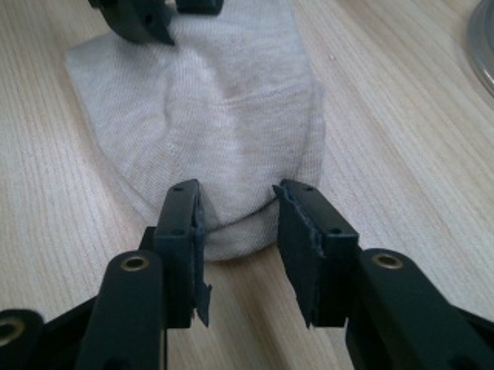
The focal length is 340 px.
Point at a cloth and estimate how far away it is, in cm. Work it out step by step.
Pixel: (201, 107)
Opposite edges: (172, 22), (255, 249)
Size in the image = sqrt((255 - 172)**2 + (249 - 22)**2) = 242 px
Physical size ~ 7.5 cm
Distance from the camera = focal length * physical size / size in the image = 340 * 7.5 / 242 = 10.5 cm
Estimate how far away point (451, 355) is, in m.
0.042
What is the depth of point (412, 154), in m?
0.123
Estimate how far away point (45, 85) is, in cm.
13.8
